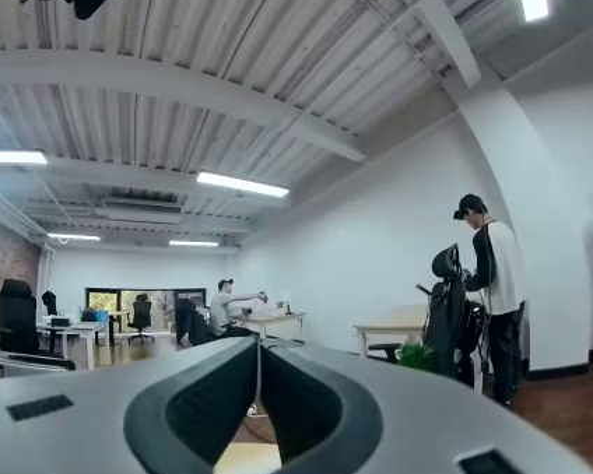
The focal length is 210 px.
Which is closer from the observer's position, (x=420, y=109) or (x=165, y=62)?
(x=165, y=62)

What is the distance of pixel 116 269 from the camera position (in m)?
3.763

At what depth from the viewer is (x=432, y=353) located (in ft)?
3.155

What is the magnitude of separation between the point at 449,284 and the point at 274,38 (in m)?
2.030

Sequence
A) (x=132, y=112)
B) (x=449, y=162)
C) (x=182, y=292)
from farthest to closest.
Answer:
(x=182, y=292), (x=449, y=162), (x=132, y=112)

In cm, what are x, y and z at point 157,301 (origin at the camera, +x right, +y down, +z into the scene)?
(-338.6, 164.2, 442.6)

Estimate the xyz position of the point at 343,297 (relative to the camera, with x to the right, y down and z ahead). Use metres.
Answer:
(0.681, 0.857, 3.006)

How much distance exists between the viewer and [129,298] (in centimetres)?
401.1

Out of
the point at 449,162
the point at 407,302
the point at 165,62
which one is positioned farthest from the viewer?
the point at 407,302

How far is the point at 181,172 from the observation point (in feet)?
8.917

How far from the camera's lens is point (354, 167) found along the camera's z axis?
9.134ft

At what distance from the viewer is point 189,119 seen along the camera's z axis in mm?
1872

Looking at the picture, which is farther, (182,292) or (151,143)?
(182,292)

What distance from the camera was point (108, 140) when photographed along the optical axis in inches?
69.31

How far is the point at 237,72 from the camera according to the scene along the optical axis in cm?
150.4

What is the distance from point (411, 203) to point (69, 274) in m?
6.552

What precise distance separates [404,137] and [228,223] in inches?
152.23

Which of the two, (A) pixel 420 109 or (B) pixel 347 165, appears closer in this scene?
(A) pixel 420 109

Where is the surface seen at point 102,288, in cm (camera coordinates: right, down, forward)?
(-433.3, 124.1, 354.7)

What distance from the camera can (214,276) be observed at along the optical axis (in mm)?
5027

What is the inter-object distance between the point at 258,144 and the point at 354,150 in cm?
119.9

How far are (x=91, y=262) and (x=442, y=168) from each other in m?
6.429

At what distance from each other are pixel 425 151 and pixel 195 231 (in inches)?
175.38
